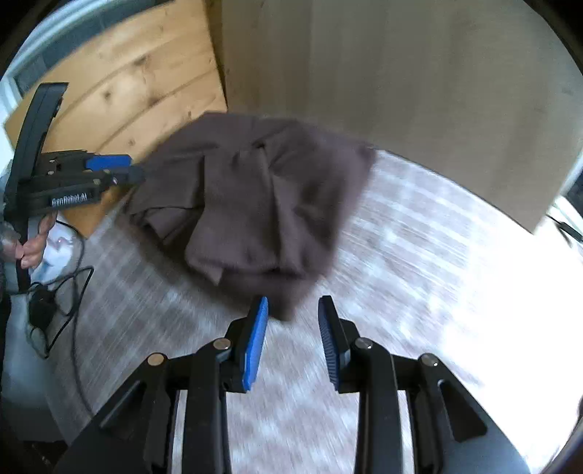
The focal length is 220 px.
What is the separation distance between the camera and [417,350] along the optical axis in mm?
171

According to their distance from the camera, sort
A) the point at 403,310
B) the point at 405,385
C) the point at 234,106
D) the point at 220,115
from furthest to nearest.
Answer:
1. the point at 234,106
2. the point at 220,115
3. the point at 403,310
4. the point at 405,385

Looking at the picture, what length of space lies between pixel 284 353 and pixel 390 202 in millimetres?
212

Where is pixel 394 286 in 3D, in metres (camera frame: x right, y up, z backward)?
(0.103, -0.042, -0.206)

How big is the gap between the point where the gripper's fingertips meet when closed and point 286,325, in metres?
0.082

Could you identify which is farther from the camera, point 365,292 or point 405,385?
point 365,292

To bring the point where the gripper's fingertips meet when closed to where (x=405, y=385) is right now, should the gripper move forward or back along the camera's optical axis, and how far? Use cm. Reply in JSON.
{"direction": "back", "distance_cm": 6.7}

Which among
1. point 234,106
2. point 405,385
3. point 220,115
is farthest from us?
point 234,106

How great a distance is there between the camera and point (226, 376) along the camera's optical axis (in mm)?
67

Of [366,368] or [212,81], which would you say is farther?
[212,81]

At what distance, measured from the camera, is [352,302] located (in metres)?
0.204

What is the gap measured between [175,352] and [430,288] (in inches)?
10.70

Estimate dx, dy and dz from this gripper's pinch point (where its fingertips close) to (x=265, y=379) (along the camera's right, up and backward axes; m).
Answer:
(-0.024, -0.086, -0.046)

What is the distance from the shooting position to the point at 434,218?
0.240 meters

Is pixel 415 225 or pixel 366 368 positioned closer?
pixel 366 368

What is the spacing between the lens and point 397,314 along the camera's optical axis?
191 millimetres

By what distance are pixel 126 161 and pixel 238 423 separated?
0.298m

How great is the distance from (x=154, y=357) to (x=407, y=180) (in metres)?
0.327

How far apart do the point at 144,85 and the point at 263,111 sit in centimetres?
24.5

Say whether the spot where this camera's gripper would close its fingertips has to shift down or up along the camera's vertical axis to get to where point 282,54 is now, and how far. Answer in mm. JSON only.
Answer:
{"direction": "up", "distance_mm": 337}

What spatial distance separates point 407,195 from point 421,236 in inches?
2.53

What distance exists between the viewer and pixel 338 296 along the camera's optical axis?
0.209 meters

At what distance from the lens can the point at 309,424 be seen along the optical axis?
0.490 ft

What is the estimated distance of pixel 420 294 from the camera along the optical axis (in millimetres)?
198

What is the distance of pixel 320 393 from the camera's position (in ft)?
0.539

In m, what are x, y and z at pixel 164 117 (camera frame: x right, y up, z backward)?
(-0.232, 0.230, -0.314)

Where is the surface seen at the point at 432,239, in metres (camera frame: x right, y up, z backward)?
(0.166, 0.005, -0.226)
